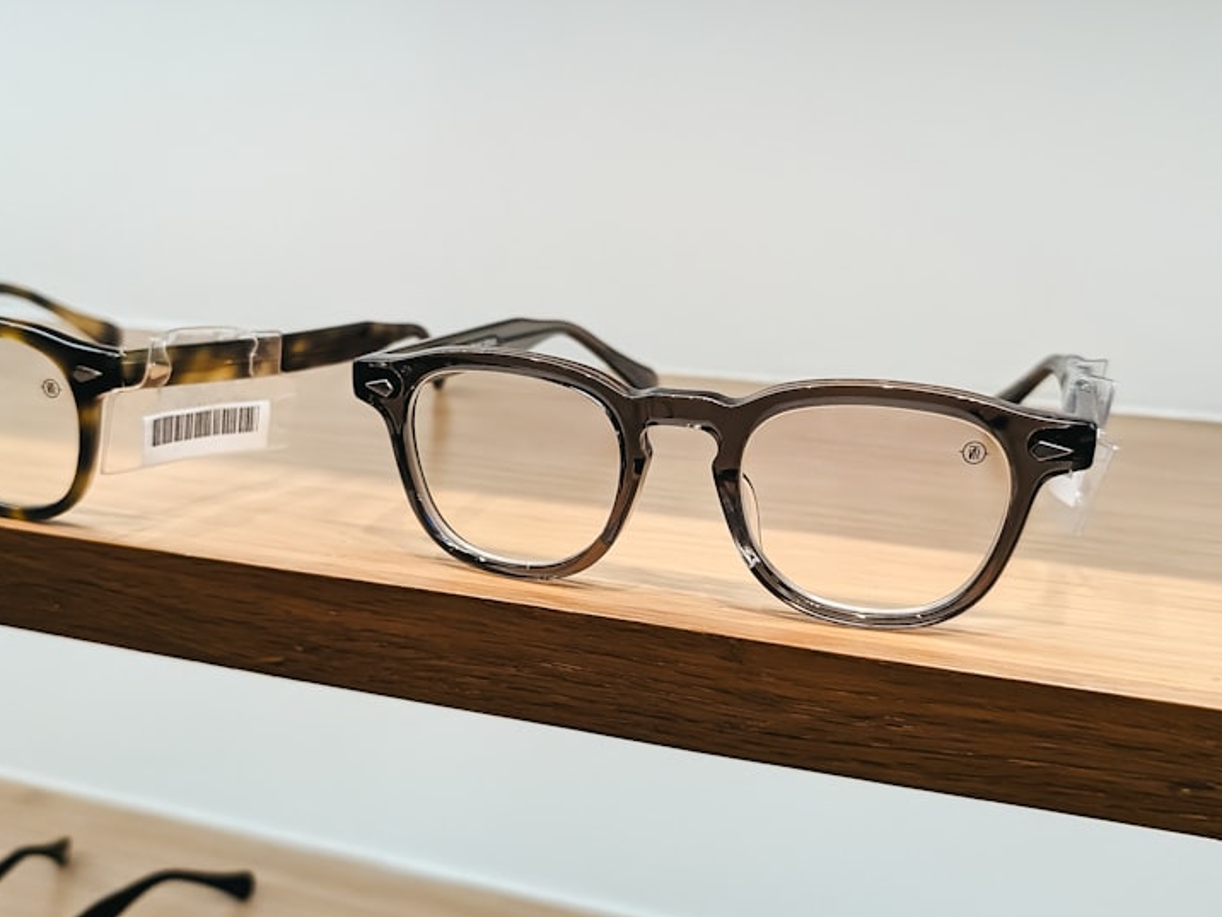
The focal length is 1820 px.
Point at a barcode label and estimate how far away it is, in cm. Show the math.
Position in the image: (205, 431)
Edge pixels: (142, 441), (270, 420)
Apparent size = √((270 - 142)² + (441 - 420)²) = 130 px
Real size ≈ 2.6 cm
Distance = focal length · real size / apparent size = 1820 · 2.6 / 130 = 36.4 cm
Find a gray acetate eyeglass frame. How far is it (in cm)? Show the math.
Position in the image: (733, 431)
Edge pixels: (359, 395), (1086, 467)
Apparent size = √((1086 - 359)² + (467 - 395)²) = 731 px
Real size ≈ 13.0 cm
Distance = focal length · real size / apparent size = 1820 · 13.0 / 731 = 32.4 cm
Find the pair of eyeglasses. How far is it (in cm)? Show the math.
Position in the image: (773, 468)
Edge pixels: (359, 397), (1086, 494)
Apparent size = √((1086 - 359)² + (494 - 397)²) = 733 px
Real size ≈ 13.4 cm
Distance = focal length · real size / apparent size = 1820 · 13.4 / 733 = 33.3 cm
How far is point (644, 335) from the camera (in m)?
0.496
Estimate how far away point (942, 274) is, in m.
0.463
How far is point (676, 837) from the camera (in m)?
0.525
